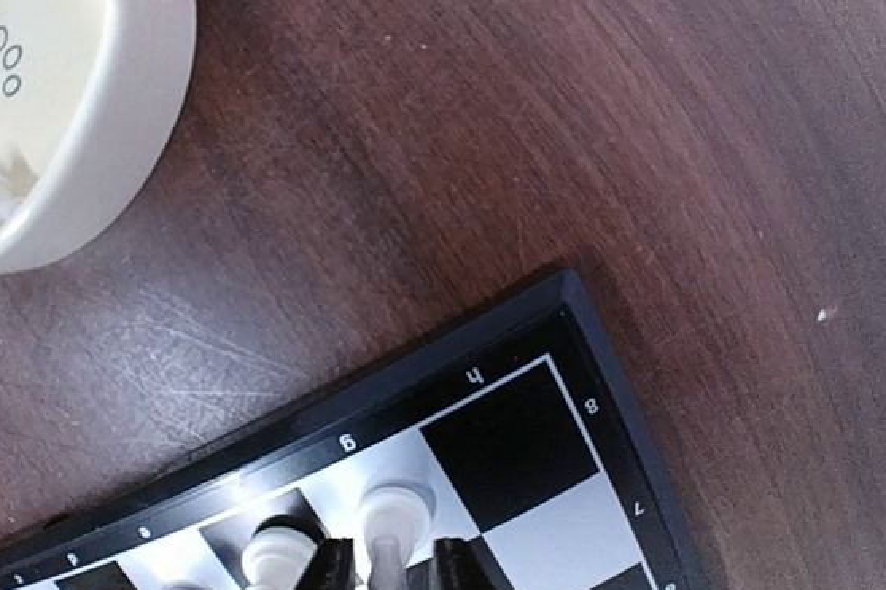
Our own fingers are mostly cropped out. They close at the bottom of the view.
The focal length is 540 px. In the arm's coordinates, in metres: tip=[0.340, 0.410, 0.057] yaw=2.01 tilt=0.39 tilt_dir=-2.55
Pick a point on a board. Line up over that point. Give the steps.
Board: pixel (509, 415)
Spot straight below the gripper: (394, 564)
Offset right in the picture ≈ 0.024 m
Offset up in the picture ≈ 0.023 m
Picture right, in the arm's axes = (cos(yaw), sin(yaw)) = (cos(2.01), sin(2.01)) = (-0.425, 0.905)
Picture up, in the arm's axes = (-sin(yaw), cos(yaw)) = (-0.905, -0.425)
Move = offset right · picture right + offset up · picture up = 0.024 · (-0.425, 0.905) + 0.023 · (-0.905, -0.425) = (-0.031, 0.012) m
Goal = tip + move = (0.340, 0.410) + (-0.031, 0.012) = (0.309, 0.422) m
Distance to move = √((-0.031)² + 0.012²) = 0.033 m
Lined up already (within 0.02 m)? 0.033 ≥ 0.02, so no
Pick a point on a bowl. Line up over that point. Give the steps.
Bowl: pixel (32, 21)
Spot straight below the gripper: (394, 564)
Offset right in the picture ≈ -0.103 m
Offset up in the picture ≈ 0.129 m
Picture right, in the arm's axes = (cos(yaw), sin(yaw)) = (cos(2.01), sin(2.01)) = (-0.425, 0.905)
Picture up, in the arm's axes = (-sin(yaw), cos(yaw)) = (-0.905, -0.425)
Move = offset right · picture right + offset up · picture up = -0.103 · (-0.425, 0.905) + 0.129 · (-0.905, -0.425) = (-0.073, -0.148) m
Goal = tip + move = (0.340, 0.410) + (-0.073, -0.148) = (0.267, 0.262) m
Distance to move = √((-0.073)² + (-0.148)²) = 0.165 m
Lined up already (within 0.02 m)? 0.165 ≥ 0.02, so no
